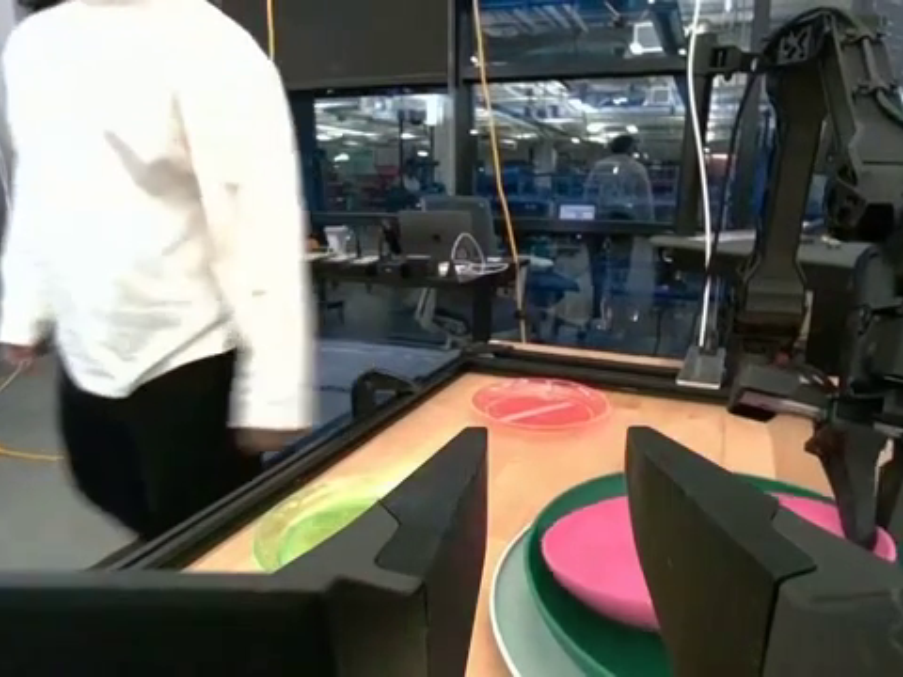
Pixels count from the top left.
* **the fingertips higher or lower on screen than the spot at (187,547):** higher
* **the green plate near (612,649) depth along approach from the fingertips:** 14.4 centimetres
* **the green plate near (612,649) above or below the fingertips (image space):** below
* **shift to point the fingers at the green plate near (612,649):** 4.8 centimetres to the right; 19.9 centimetres down
